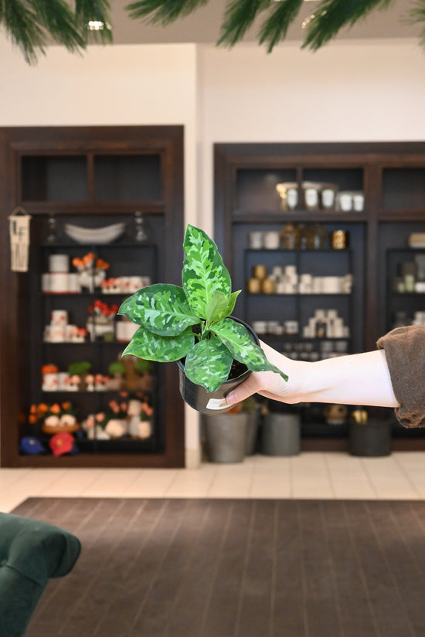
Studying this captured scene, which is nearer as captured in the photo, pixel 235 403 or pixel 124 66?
pixel 235 403

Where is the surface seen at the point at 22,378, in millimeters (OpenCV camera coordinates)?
(-1508, 479, 6406)

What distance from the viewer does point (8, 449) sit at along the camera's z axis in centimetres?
621

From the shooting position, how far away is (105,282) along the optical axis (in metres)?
6.32

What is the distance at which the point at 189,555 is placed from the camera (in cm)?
408

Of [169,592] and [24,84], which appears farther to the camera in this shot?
[24,84]

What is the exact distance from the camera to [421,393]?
3.61 feet

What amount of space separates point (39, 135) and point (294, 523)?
351cm

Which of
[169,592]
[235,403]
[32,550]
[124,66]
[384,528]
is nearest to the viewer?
[235,403]

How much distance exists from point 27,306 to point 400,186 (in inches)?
129

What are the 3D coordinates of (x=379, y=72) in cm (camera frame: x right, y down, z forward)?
(136, -201, 658)

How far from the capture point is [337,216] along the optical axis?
6.55 m

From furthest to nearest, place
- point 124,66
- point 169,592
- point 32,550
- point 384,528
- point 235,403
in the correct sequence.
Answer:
point 124,66
point 384,528
point 169,592
point 32,550
point 235,403

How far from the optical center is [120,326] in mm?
6301

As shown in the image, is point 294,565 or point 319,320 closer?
point 294,565

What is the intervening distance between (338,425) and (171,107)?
292cm

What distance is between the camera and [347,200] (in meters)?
6.57

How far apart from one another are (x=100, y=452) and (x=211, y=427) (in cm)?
97

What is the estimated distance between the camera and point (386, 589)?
3566 millimetres

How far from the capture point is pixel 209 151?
21.8ft

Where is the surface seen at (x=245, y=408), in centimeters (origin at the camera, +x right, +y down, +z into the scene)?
(27, 74, 661)

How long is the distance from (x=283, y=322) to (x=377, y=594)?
3.64 metres

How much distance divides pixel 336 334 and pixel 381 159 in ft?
4.85
